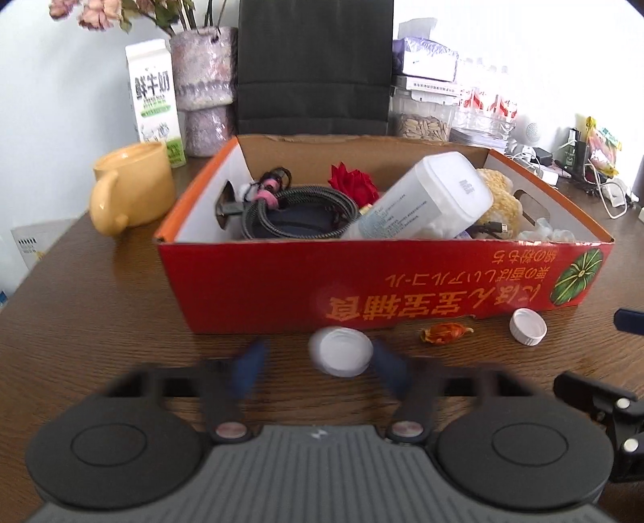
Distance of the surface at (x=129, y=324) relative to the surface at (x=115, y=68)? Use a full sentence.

The 3D distance between the surface at (x=115, y=68) and the surface at (x=129, y=324) comes to 0.630 m.

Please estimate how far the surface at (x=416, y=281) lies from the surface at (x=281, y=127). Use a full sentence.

As the crow flies, the surface at (x=416, y=281) to the surface at (x=281, y=127) is 0.410 m.

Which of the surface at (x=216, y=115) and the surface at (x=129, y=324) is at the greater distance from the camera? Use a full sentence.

Comparing how far the surface at (x=216, y=115) and the surface at (x=129, y=324) are from the camera, the farther is the surface at (x=216, y=115).

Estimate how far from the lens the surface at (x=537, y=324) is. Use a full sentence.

The estimated depth of the surface at (x=537, y=324) from the camera is 0.171 m.

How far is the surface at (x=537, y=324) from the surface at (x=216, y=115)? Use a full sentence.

A string stretched from the surface at (x=537, y=324) to the surface at (x=216, y=115) would measure 0.533 m.

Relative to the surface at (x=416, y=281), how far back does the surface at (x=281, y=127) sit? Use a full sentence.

With the surface at (x=416, y=281) set to zero depth, the surface at (x=281, y=127) sits at 0.309 m.

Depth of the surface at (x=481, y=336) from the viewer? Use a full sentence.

The surface at (x=481, y=336) appears at a camera distance of 0.177 m.

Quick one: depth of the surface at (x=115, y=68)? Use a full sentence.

The camera's distance to the surface at (x=115, y=68) comes out to 0.433 m.

